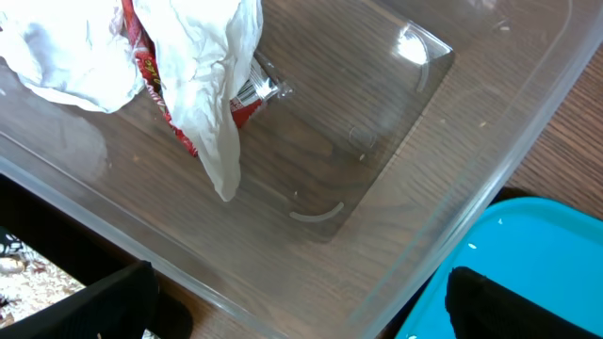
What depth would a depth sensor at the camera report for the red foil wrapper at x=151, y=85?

17.3 cm from the camera.

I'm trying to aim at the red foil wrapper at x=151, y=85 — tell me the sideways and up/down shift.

8.6 cm to the left and 4.0 cm up.

